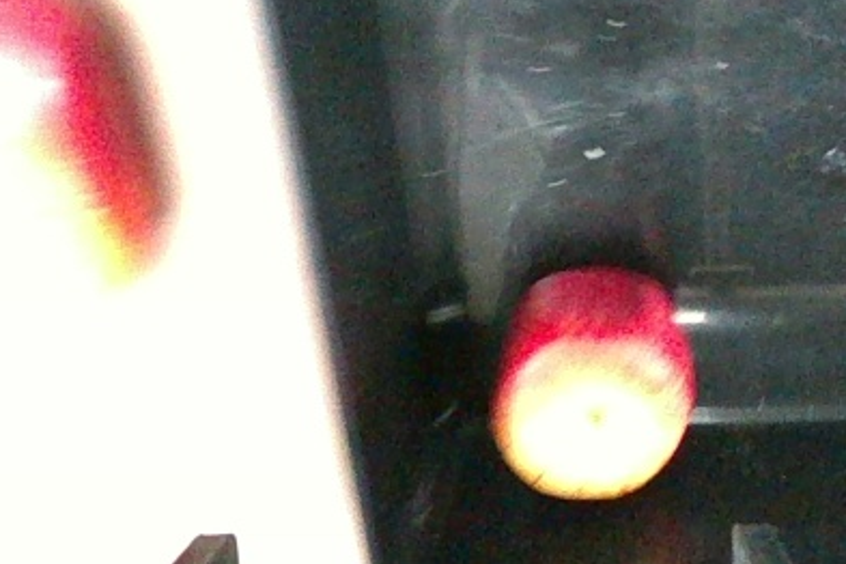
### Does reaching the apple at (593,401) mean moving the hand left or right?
right

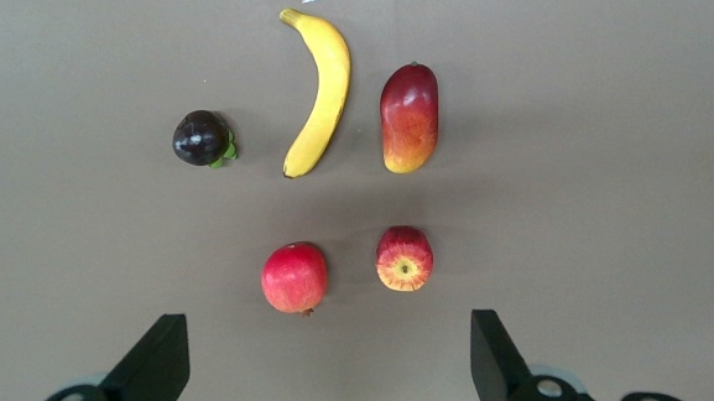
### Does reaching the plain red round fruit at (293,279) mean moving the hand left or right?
left

